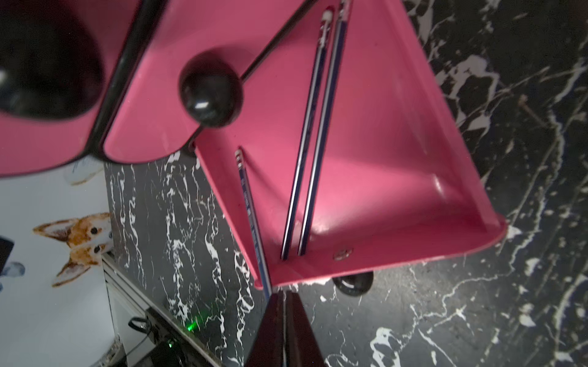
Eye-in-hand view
[INFO] viewer distance to the surface at <72, 61>: 6.9 cm
[INFO] measured distance the surface at <199, 152> to the surface at <72, 61>: 11.6 cm
[INFO] the surface at <199, 152> farther than the surface at <453, 54> by: 6.3 cm
[INFO] the surface at <502, 77> distance from viewpoint: 11.3 cm
